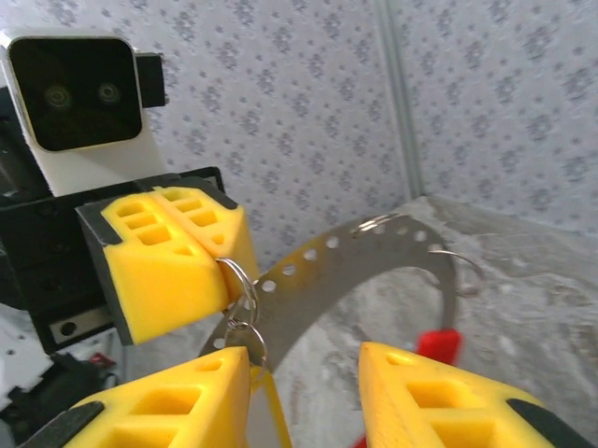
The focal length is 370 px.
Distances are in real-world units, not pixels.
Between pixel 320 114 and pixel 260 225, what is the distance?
27.5cm

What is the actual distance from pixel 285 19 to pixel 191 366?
769 millimetres

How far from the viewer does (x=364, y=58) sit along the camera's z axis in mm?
800

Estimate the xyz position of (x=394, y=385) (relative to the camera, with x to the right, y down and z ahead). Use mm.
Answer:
(18, 31, 69)

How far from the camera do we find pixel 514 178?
0.68 metres

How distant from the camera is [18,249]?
0.14 m

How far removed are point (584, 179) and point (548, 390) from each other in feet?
1.20

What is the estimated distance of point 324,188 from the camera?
0.84m

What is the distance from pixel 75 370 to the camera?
402 millimetres

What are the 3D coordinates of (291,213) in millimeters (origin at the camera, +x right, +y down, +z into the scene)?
(-19, -25, 824)

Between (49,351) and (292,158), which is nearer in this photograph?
(49,351)

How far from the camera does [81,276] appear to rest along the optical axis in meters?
0.16

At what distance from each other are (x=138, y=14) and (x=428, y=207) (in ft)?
2.24

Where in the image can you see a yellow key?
(270, 413)

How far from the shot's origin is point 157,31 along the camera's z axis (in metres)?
0.63

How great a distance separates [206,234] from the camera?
0.399 feet

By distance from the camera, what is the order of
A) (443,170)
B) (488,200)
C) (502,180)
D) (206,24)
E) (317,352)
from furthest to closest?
(443,170)
(488,200)
(502,180)
(206,24)
(317,352)

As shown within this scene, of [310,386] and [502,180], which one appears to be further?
[502,180]
